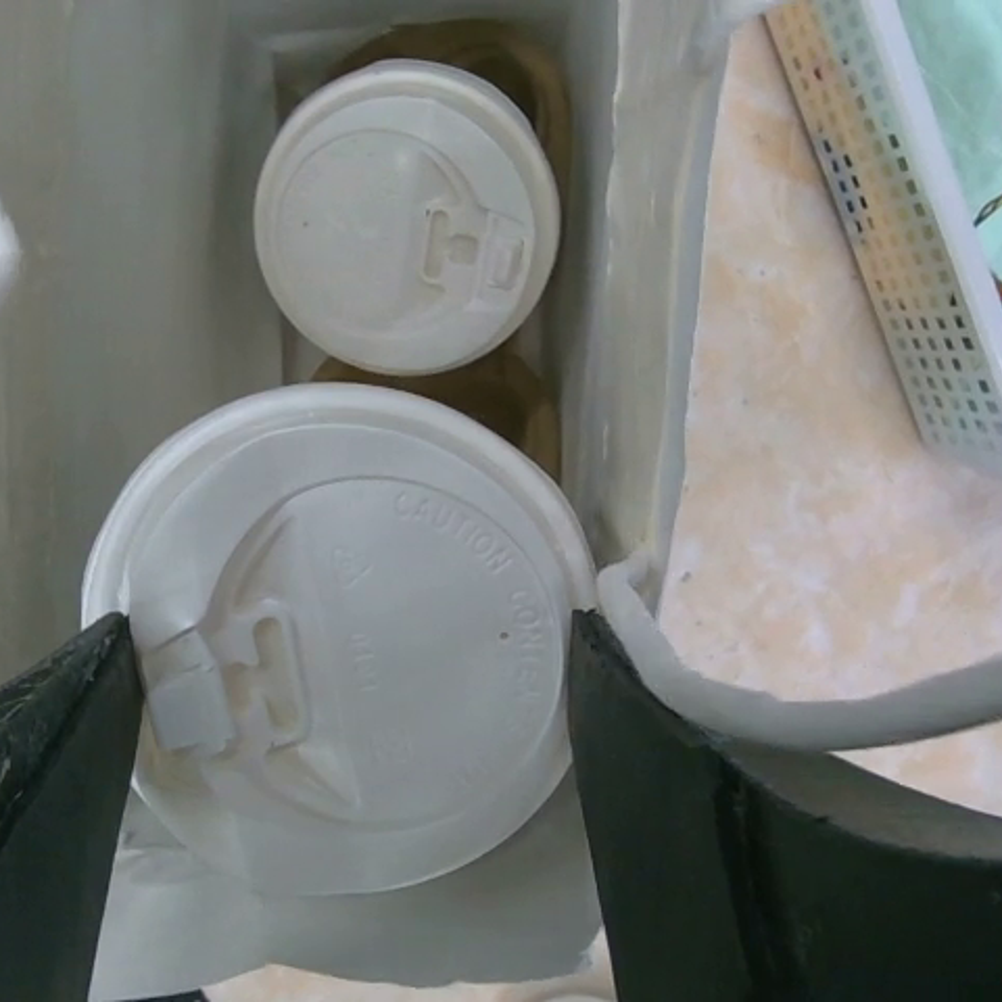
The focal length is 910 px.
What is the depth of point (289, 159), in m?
0.180
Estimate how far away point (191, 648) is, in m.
0.141
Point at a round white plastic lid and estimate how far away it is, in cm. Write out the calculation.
Location: (410, 199)
Opposite edges: (407, 61), (407, 372)
Span in pixels = 372 − 61 = 311 px
True span ≈ 6.0 cm
Distance from the camera = focal length × true span ÷ span in pixels = 910 × 6.0 ÷ 311 = 17.6 cm
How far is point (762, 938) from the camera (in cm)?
7.4
